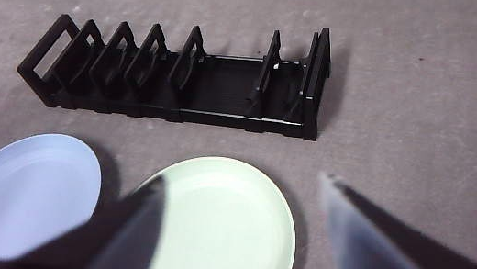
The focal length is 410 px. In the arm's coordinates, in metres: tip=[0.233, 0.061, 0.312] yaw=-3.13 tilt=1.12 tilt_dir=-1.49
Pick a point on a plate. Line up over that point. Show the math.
Plate: at (227, 240)
Where the gripper would land: below the image
Offset right in the image: about -0.066 m
Offset up in the image: about 0.122 m
Image right, in the arm's axes = (cos(yaw), sin(yaw)) = (cos(-3.13), sin(-3.13)) = (-1.000, -0.012)
Image up, in the arm's axes = (-sin(yaw), cos(yaw)) = (0.012, -1.000)
Move = offset right * image right + offset up * image up = -0.066 * (-1.000, -0.012) + 0.122 * (0.012, -1.000) = (0.067, -0.121) m
Target = tip + move = (0.233, 0.061) + (0.067, -0.121) = (0.300, -0.060) m
Distance to move = sqrt(0.067^2 + (-0.121)^2) = 0.138 m
Lined up already (within 0.02 m)? 0.138 >= 0.02, so no
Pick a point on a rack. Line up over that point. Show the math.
Rack: at (267, 94)
Where the gripper would land: below the image
Offset right in the image: about -0.014 m
Offset up in the image: about 0.310 m
Image right, in the arm's axes = (cos(yaw), sin(yaw)) = (cos(-3.13), sin(-3.13)) = (-1.000, -0.012)
Image up, in the arm's axes = (-sin(yaw), cos(yaw)) = (0.012, -1.000)
Move = offset right * image right + offset up * image up = -0.014 * (-1.000, -0.012) + 0.310 * (0.012, -1.000) = (0.018, -0.310) m
Target = tip + move = (0.233, 0.061) + (0.018, -0.310) = (0.251, -0.249) m
Distance to move = sqrt(0.018^2 + (-0.310)^2) = 0.311 m
Lined up already (within 0.02 m)? 0.311 >= 0.02, so no
